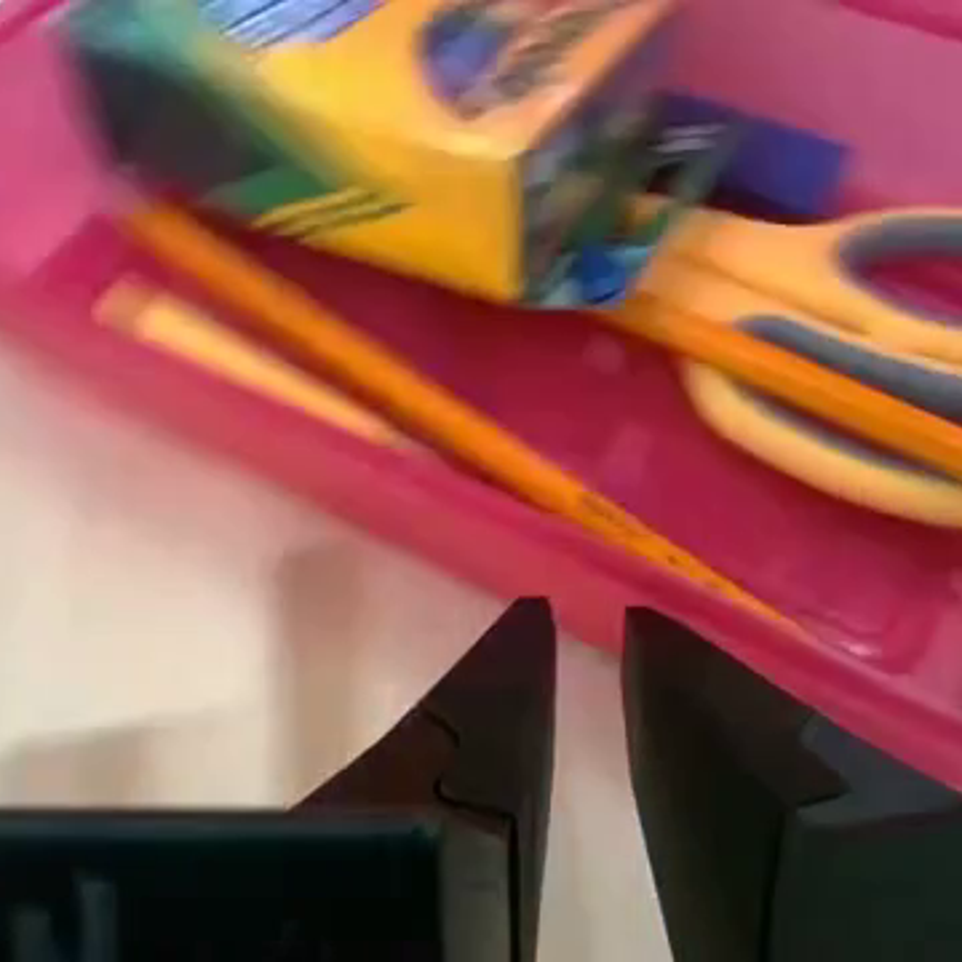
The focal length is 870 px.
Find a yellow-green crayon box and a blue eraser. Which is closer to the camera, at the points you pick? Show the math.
Yellow-green crayon box: pixel (410, 132), depth: about 13.5 cm
Blue eraser: pixel (784, 169), depth: about 18.6 cm
Compare the depths: 13.5 < 18.6
Answer: yellow-green crayon box
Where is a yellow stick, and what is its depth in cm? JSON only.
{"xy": [356, 359], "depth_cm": 15.6}
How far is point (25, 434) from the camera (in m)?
0.165
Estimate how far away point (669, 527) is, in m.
0.151
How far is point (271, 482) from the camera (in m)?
0.157
